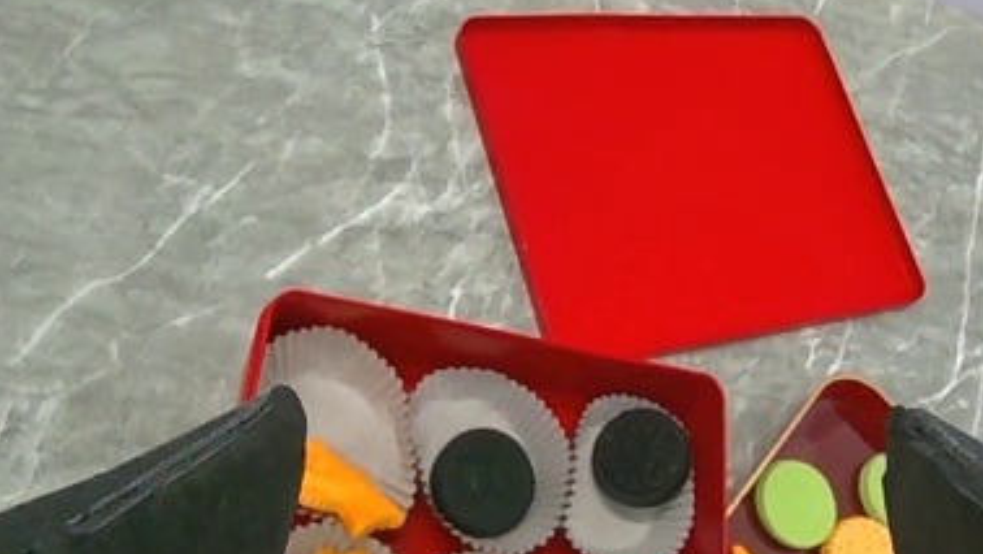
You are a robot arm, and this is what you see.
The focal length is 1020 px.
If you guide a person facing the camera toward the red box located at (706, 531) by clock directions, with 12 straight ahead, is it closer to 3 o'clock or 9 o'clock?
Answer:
9 o'clock
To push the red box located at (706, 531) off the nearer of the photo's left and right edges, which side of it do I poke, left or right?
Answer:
Left
